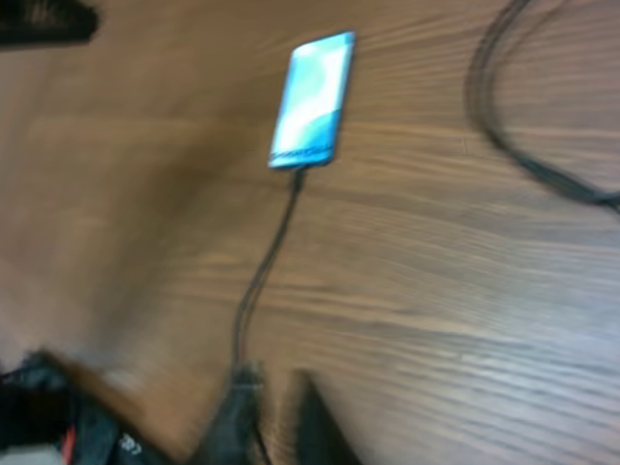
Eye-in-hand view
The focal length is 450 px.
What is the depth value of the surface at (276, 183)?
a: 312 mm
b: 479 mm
b
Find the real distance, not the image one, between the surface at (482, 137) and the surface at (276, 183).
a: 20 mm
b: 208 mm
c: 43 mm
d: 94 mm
b
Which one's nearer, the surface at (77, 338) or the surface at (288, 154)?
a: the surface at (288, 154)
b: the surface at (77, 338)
a
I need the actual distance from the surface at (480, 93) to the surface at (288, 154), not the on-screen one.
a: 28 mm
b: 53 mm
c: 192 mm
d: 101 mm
c
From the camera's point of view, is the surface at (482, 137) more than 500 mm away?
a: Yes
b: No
b
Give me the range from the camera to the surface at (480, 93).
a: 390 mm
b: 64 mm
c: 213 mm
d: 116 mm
a
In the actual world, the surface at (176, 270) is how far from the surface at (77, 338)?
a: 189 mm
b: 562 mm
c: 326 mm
a
